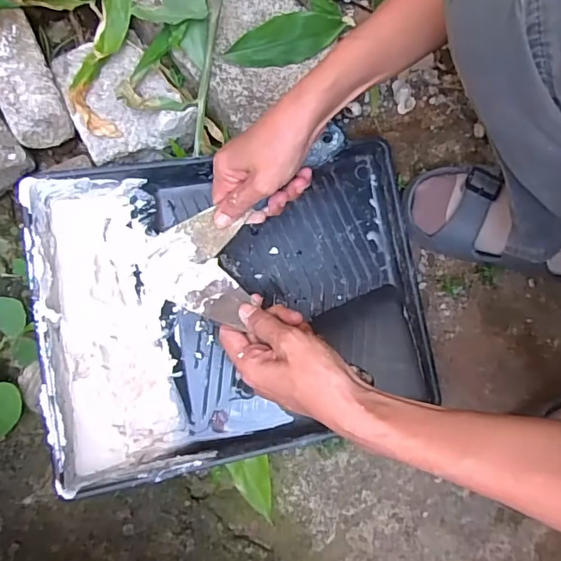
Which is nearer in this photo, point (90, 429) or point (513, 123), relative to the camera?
point (513, 123)

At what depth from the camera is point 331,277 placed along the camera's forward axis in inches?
20.69

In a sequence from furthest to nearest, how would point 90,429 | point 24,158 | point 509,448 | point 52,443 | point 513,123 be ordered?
point 24,158, point 90,429, point 52,443, point 509,448, point 513,123

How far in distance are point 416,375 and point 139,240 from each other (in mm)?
312

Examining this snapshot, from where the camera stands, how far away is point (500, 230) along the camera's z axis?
52.1 cm

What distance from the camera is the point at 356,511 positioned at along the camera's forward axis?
1.692 feet

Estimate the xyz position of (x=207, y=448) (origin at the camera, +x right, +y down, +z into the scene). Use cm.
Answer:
(-6.7, 15.3, 47.6)

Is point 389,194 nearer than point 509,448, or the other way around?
point 509,448

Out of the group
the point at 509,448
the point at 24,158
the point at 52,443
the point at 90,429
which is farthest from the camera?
the point at 24,158

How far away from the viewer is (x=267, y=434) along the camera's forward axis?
0.479 m

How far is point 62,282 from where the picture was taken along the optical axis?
480 mm

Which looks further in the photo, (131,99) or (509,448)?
(131,99)

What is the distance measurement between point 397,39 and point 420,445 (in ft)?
0.887

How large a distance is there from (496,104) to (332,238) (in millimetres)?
278

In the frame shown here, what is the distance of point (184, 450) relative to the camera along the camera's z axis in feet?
1.580

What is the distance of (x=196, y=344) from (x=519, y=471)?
301mm

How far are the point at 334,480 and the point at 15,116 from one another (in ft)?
1.616

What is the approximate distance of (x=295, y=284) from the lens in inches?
20.43

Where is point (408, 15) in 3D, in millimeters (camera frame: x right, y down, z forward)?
(88, -182, 335)

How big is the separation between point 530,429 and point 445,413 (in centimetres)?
4.9

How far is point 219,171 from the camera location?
15.94 inches

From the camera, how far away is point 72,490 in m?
0.424

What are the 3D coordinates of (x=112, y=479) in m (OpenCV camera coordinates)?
(-0.143, 0.168, 0.439)
